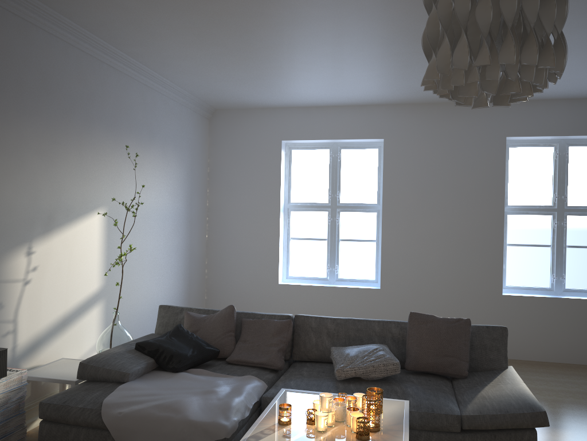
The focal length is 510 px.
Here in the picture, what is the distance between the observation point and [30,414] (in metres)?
3.36

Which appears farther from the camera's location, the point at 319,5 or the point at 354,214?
the point at 354,214

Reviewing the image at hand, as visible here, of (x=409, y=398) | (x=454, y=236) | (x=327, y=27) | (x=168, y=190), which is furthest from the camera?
(x=454, y=236)

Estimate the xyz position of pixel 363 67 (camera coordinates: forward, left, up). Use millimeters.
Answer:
(4458, -611, 1410)

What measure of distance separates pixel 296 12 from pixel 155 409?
2559mm

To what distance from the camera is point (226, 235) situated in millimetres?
6227

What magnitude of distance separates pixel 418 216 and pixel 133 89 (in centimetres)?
326

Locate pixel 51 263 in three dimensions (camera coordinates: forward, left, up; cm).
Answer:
(358, 170, -25)

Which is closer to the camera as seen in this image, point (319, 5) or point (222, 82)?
point (319, 5)

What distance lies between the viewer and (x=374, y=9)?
3.27 meters

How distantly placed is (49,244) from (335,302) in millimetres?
3320

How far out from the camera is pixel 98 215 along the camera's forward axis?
13.4 feet

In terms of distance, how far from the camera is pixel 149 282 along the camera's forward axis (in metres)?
4.92

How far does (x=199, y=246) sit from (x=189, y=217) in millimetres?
453

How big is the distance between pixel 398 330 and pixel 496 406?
0.94 m

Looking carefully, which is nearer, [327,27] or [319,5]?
[319,5]

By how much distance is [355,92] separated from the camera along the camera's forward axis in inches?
208

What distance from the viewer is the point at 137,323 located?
472 centimetres

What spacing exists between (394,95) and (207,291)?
125 inches

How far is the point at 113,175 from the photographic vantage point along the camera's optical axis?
430 cm

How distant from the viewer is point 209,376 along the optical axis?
125 inches

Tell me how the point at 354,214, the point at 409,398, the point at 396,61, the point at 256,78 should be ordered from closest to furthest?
the point at 409,398
the point at 396,61
the point at 256,78
the point at 354,214

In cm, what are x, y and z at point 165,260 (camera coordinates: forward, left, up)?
(524, 132, -33)
